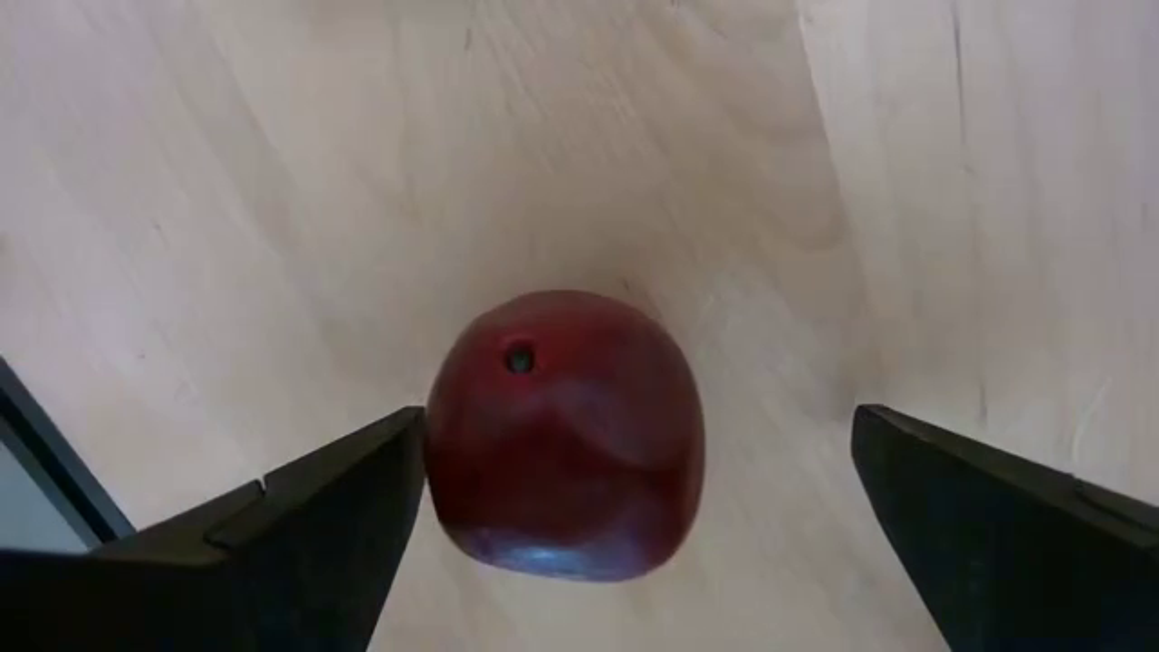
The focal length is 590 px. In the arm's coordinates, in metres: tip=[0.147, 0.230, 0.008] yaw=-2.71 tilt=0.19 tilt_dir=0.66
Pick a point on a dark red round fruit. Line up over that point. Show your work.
Dark red round fruit: pixel (565, 435)
Going straight down, the gripper lands at: (638, 428)
Gap right in the image ≈ -0.008 m
Gap up in the image ≈ 0.017 m
Image right, in the arm's axes = (cos(yaw), sin(yaw)) = (cos(-2.71), sin(-2.71)) = (-0.908, -0.418)
Image up, in the arm's axes = (-sin(yaw), cos(yaw)) = (0.418, -0.908)
Move = gap right * image right + gap up * image up = -0.008 * (-0.908, -0.418) + 0.017 * (0.418, -0.908) = (0.014, -0.012) m
Target = tip + move = (0.147, 0.230) + (0.014, -0.012) = (0.161, 0.218) m
Distance to move = sqrt(0.014^2 + (-0.012)^2) = 0.018 m
Lined up before moving (within 0.02 m)? 0.018 < 0.02, so yes
